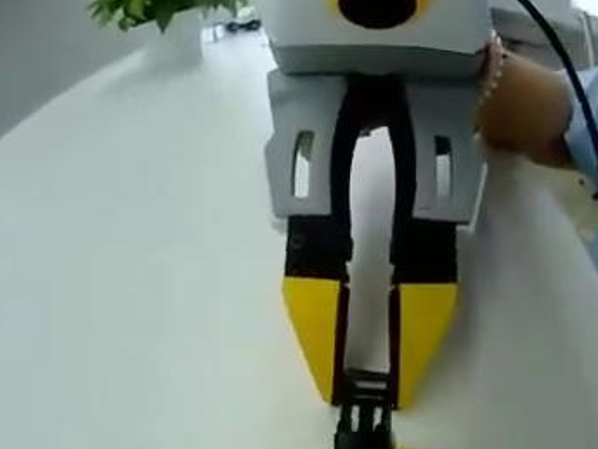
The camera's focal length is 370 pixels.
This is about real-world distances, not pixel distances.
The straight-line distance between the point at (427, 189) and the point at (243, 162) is 19 centimeters.
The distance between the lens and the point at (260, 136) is 33 centimeters.
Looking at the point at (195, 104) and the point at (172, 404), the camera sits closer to the point at (172, 404).
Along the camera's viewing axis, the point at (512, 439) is 10 centimeters out.
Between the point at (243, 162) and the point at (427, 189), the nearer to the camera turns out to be the point at (427, 189).
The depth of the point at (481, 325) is 15 centimeters.
